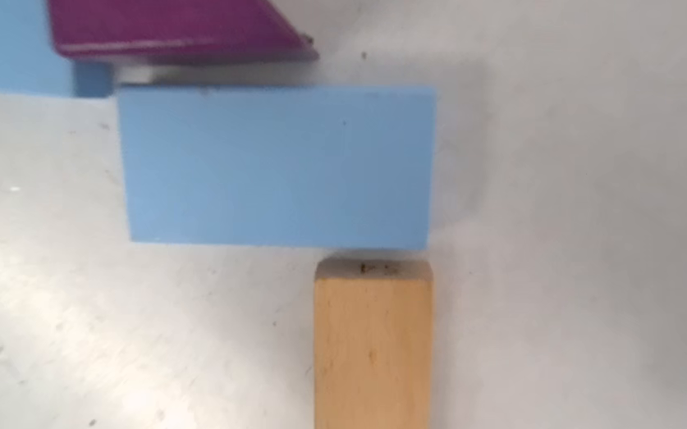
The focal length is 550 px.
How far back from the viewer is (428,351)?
108 millimetres

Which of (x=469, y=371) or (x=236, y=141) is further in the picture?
(x=469, y=371)

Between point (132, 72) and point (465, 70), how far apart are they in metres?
0.068

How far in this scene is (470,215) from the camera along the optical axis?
11.9cm

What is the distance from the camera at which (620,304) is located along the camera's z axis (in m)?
0.120

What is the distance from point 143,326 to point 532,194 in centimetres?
9.2

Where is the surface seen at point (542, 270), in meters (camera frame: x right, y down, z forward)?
(0.043, 0.012, 0.120)

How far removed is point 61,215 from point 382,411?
0.081 m

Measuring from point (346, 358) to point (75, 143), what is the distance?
0.237 feet

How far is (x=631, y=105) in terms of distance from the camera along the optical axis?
11.3 cm

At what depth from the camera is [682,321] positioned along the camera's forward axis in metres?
0.120

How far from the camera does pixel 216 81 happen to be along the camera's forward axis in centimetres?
11.6

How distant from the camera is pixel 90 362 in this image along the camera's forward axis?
12.9 centimetres

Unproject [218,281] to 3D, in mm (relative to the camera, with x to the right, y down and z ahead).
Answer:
(-28, 15, 124)

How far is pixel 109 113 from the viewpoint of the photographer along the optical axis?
11.9cm

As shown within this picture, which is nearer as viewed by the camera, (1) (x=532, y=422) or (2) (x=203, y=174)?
(2) (x=203, y=174)

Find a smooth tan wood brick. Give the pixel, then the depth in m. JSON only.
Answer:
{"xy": [370, 428], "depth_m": 0.111}
